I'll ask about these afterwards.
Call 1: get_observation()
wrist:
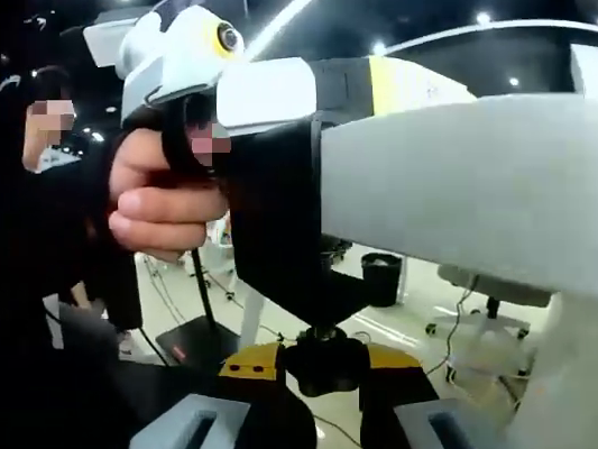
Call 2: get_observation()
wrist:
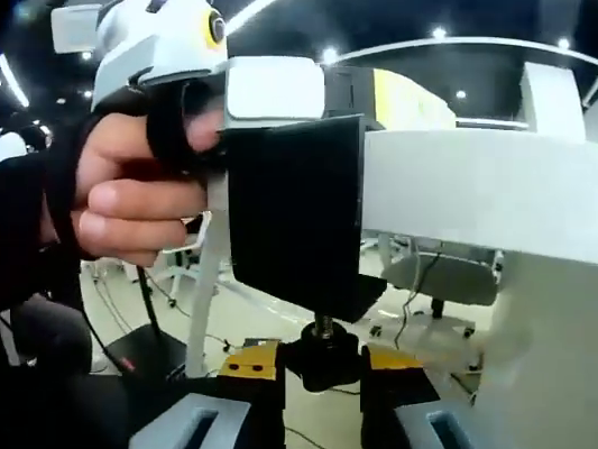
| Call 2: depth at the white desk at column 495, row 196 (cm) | 3 |
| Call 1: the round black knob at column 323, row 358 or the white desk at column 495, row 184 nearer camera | white desk |
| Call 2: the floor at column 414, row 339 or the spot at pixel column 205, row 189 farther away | floor at column 414, row 339 |
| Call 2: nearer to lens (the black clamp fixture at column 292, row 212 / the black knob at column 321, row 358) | black clamp fixture |
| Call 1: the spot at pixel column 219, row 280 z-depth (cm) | 168 |
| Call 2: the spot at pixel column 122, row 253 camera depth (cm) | 9 |
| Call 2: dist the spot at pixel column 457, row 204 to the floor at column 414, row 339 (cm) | 117 |
